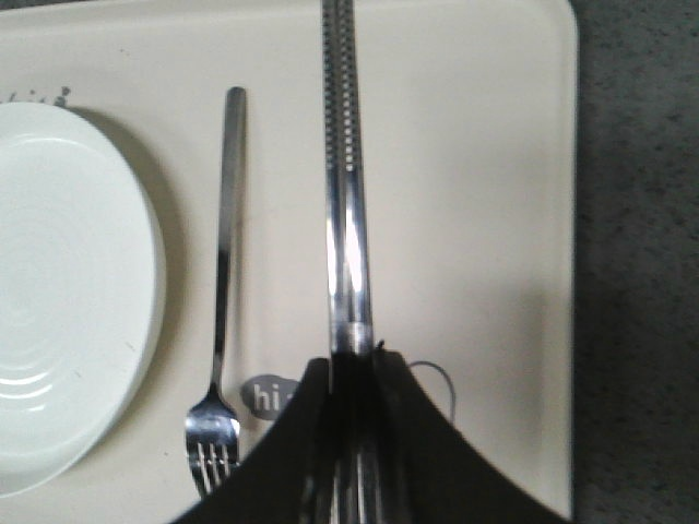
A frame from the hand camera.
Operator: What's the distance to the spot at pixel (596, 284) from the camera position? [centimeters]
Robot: 19.8 cm.
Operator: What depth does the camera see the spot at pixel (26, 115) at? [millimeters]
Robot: 271 mm.
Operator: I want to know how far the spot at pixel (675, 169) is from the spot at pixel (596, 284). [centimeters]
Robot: 5.0 cm.
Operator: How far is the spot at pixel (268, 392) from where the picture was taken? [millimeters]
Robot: 230 mm.
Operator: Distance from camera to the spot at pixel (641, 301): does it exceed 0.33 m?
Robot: No.
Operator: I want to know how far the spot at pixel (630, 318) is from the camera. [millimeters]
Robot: 193 mm.
